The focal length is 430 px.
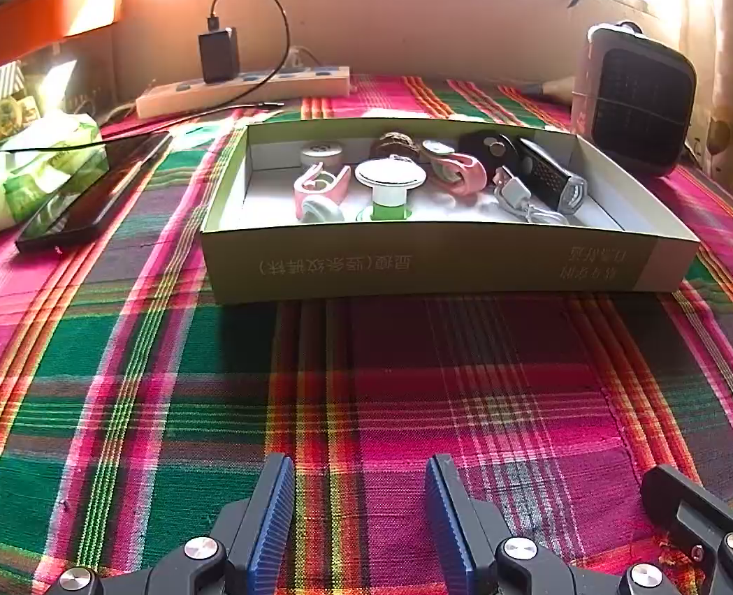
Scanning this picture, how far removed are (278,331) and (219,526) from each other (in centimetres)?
9.8

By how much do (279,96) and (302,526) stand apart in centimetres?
45.3

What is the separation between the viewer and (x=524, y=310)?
18.2 centimetres

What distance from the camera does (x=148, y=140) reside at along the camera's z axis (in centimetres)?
32.7

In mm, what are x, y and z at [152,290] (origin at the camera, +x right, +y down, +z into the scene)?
(-102, -6, 189)

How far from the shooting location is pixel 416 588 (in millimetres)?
96

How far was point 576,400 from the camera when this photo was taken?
0.477 ft

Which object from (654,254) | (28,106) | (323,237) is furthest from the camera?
(28,106)

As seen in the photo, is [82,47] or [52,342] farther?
[82,47]

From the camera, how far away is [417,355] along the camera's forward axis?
161mm

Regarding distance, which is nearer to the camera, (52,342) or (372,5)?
(52,342)

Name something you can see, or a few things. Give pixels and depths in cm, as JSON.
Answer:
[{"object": "plaid cloth", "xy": [192, 413], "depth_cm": 13.8}]

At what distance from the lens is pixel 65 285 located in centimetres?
19.4

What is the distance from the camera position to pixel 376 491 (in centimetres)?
11.8

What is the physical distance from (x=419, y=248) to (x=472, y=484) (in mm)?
89

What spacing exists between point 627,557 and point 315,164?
0.831ft

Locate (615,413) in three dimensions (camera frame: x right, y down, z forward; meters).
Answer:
(0.095, 0.041, 0.140)

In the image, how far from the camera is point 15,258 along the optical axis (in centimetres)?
21.9
